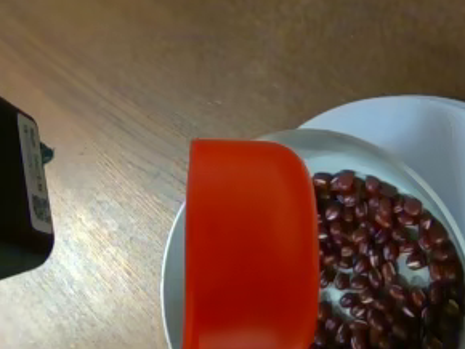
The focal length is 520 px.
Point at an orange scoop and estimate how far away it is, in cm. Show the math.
Location: (250, 204)
Edges: (185, 267), (318, 270)
Span in pixels = √((318 − 185)² + (270 − 267)²) = 133 px
Real span ≈ 2.5 cm
Distance = focal length × real span / span in pixels = 520 × 2.5 / 133 = 9.8 cm
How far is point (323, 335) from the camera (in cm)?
20.9
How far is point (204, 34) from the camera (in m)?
0.314
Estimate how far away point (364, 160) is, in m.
0.194
